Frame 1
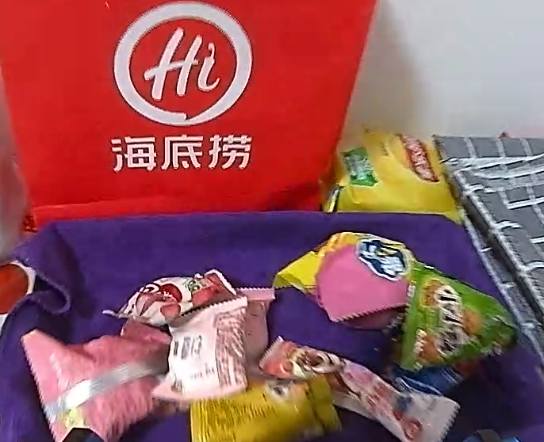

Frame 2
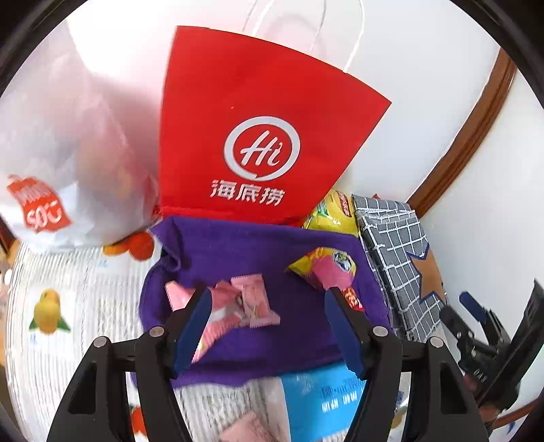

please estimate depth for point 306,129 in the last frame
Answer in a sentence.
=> Point 306,129 in the last frame lies at roughly 20.0 cm from the camera.
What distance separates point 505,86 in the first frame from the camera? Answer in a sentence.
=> Point 505,86 in the first frame has a depth from the camera of 50.8 cm.
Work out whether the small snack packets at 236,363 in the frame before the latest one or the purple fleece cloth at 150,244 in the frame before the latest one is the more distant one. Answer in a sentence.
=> Out of the small snack packets at 236,363 in the frame before the latest one and the purple fleece cloth at 150,244 in the frame before the latest one, the one further from the camera is the purple fleece cloth.
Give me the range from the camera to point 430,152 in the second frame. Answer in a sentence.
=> The estimated depth of point 430,152 in the second frame from the camera is 41.9 cm.
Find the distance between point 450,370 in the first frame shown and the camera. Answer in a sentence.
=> The distance from the camera to point 450,370 in the first frame shown is 29.1 cm.
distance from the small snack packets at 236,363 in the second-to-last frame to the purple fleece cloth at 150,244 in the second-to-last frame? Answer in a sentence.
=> The small snack packets at 236,363 in the second-to-last frame and the purple fleece cloth at 150,244 in the second-to-last frame sit about 14.1 cm from each other.
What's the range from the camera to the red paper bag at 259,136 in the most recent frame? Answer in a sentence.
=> Measured from the camera, the red paper bag at 259,136 in the most recent frame is 20.2 cm away.
